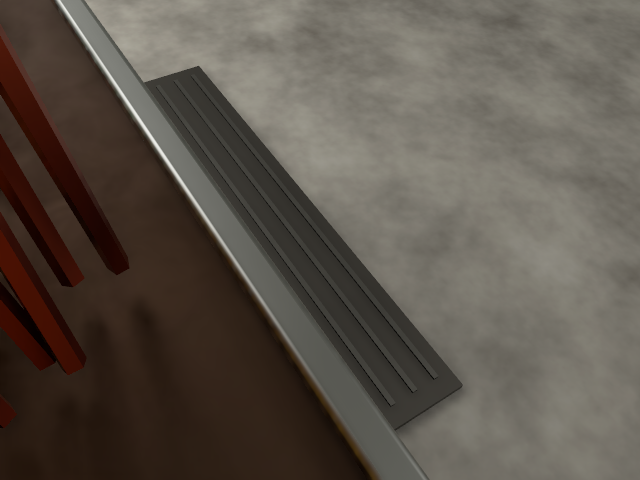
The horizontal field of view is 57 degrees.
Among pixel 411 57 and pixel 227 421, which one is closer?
pixel 227 421

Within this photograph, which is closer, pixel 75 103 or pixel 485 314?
pixel 75 103

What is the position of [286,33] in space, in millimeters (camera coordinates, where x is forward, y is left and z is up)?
(2003, 114, 702)

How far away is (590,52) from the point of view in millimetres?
2046

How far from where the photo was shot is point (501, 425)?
3.876 ft

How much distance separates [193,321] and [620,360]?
1.211 meters

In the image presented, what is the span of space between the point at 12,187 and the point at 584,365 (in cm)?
126.1

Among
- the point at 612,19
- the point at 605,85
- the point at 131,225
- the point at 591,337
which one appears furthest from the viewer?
the point at 612,19

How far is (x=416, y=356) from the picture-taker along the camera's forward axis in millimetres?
1239

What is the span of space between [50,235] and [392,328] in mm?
1033

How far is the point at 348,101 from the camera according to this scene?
1.795 metres

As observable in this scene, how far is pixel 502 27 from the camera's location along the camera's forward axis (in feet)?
6.929

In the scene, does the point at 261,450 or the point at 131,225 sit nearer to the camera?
the point at 261,450

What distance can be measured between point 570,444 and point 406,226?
614mm

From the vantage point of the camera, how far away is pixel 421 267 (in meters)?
1.417

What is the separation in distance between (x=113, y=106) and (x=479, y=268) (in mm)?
1117

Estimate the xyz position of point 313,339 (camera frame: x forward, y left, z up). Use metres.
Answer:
(0.333, 0.004, -0.056)

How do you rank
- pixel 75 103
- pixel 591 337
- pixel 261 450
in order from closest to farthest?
pixel 261 450
pixel 75 103
pixel 591 337

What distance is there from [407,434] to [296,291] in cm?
38.9

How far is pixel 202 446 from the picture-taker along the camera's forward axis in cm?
30.7

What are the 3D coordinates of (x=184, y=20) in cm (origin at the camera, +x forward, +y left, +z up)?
(201.4, 46.3, 75.0)

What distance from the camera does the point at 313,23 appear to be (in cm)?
205.2

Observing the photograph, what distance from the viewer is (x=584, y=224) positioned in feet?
5.045
